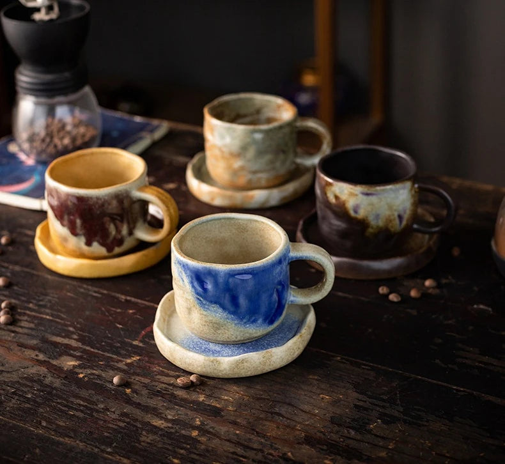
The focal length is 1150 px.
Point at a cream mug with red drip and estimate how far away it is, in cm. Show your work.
Location: (103, 202)
Opposite edges: (45, 192), (178, 218)
Apparent span = √((178 − 45)² + (218 − 192)²) = 136 px
Actual span ≈ 11.6 cm
Distance = focal length × actual span / apparent span = 1150 × 11.6 / 136 = 98.1 cm
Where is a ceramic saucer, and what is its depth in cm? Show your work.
Location: (232, 353)
Opposite edges: (156, 344), (307, 342)
Apparent span = √((307 − 156)² + (344 − 342)²) = 151 px
Actual span ≈ 11.6 cm
Distance = focal length × actual span / apparent span = 1150 × 11.6 / 151 = 88.3 cm
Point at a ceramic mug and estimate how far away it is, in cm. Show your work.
Location: (239, 275)
Opposite edges: (172, 280), (334, 269)
Apparent span = √((334 − 172)² + (280 − 269)²) = 162 px
Actual span ≈ 12.3 cm
Distance = focal length × actual span / apparent span = 1150 × 12.3 / 162 = 87.3 cm
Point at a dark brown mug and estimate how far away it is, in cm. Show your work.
Location: (371, 201)
Opposite edges: (316, 191), (454, 214)
Apparent span = √((454 − 316)² + (214 − 191)²) = 140 px
Actual span ≈ 11.9 cm
Distance = focal length × actual span / apparent span = 1150 × 11.9 / 140 = 97.8 cm
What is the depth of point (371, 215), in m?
0.961
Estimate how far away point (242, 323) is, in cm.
86.6
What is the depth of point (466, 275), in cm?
98.7
